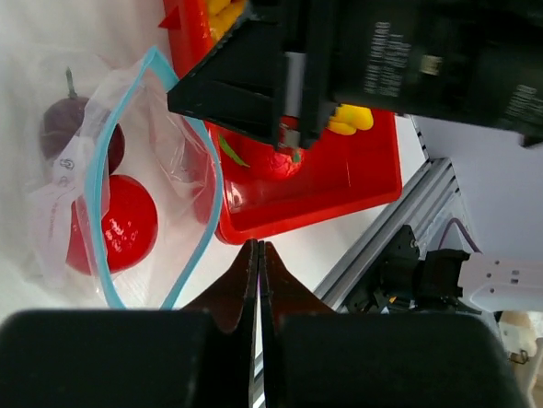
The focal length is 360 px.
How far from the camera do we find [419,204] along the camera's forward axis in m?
0.667

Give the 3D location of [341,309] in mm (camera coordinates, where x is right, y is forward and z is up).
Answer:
(102, 523, -154)

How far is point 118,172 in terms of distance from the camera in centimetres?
33.4

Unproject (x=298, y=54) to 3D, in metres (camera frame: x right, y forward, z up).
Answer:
(0.012, 0.157, 0.065)

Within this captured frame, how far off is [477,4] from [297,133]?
0.087m

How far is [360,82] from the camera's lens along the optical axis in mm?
163

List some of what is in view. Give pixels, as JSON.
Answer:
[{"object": "zip-top bag", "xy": [167, 164]}]

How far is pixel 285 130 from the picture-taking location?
0.573 feet

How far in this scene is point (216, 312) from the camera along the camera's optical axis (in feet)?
0.253

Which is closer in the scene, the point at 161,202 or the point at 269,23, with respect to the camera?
the point at 269,23

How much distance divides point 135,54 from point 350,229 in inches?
14.53

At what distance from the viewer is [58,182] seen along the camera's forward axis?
0.227 m

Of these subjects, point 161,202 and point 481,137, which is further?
point 481,137

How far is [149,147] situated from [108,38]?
0.351 feet

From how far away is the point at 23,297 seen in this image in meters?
0.284

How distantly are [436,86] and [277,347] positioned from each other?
146 mm

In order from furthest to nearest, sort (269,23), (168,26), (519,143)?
(519,143) > (168,26) > (269,23)

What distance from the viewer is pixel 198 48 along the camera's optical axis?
0.304 meters
